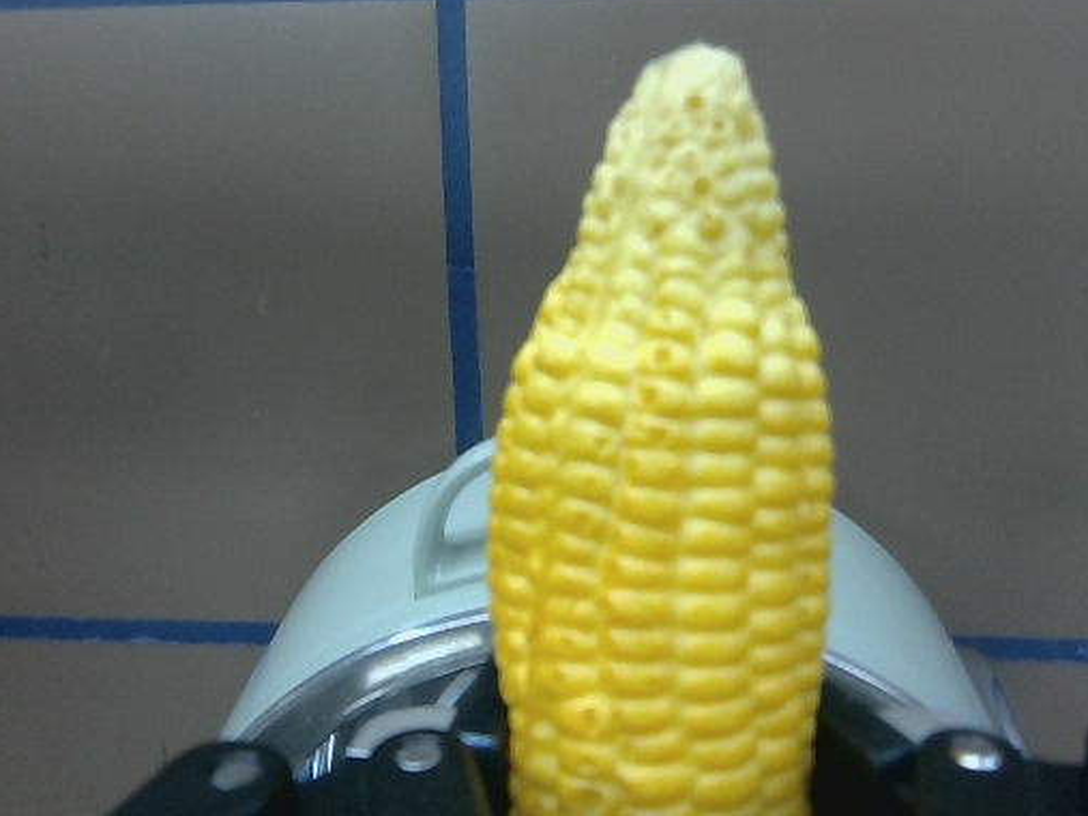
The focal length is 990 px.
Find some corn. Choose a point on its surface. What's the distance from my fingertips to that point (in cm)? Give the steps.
Where the fingertips would meet: at (625, 660), depth: about 16.0 cm
Corn: at (664, 488), depth: about 10.8 cm
Forward = object depth - fingertip depth = 10.8 - 16.0 = -5.2 cm
Right of the fingertips: about 0.0 cm
Down from the fingertips: about -3.8 cm
Total distance = sqrt(forward^2 + right^2 + down^2) = sqrt((-5.2)^2 + 0.0^2 + (-3.8)^2) = 6.4 cm
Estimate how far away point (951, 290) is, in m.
0.342
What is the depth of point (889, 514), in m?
0.357
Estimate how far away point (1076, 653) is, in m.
0.362
